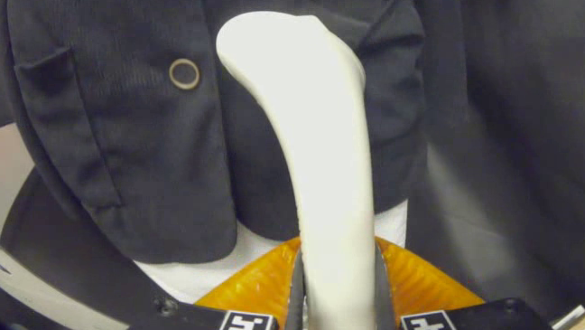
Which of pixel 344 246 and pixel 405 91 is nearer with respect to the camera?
pixel 344 246

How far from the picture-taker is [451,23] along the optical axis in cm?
21.1

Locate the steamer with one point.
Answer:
(316,152)

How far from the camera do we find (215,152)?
231mm

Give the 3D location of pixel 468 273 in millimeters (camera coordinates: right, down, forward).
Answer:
(566, 459, 801)

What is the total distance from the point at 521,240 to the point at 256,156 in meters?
0.709

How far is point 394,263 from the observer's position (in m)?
0.109

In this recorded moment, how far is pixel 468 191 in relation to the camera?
66.9 cm

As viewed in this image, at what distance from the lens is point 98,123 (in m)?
0.193

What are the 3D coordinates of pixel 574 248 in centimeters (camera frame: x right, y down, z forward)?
(57.4, 24.9, 37.0)

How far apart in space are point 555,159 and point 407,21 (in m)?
0.432

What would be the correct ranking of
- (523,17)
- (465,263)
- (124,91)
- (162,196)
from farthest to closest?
(465,263)
(523,17)
(162,196)
(124,91)

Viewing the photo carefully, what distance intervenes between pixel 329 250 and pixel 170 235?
20.1 cm

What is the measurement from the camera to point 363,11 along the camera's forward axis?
18.4 cm

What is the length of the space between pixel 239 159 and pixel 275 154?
0.031 m

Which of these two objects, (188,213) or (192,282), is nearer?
(188,213)

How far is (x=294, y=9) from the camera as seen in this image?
0.176m

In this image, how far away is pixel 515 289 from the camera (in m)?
0.620
